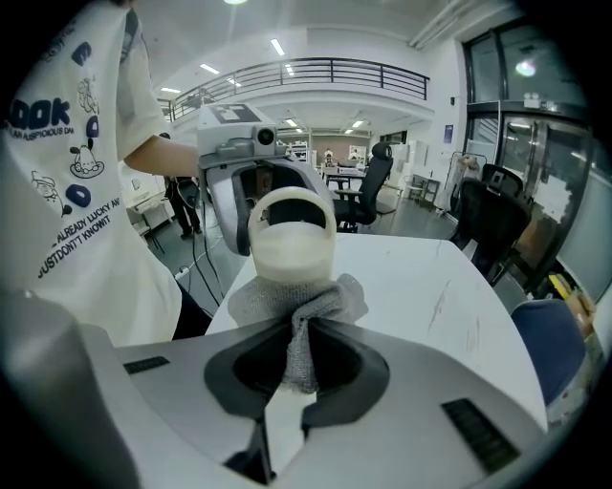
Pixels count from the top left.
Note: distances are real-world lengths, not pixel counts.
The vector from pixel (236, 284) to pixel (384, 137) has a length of 731.1 centimeters.
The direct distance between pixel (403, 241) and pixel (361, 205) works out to 106.1 centimeters.
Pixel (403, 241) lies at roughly 41.7 centimeters from the camera.
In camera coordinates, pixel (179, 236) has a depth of 195.0 centimeters.
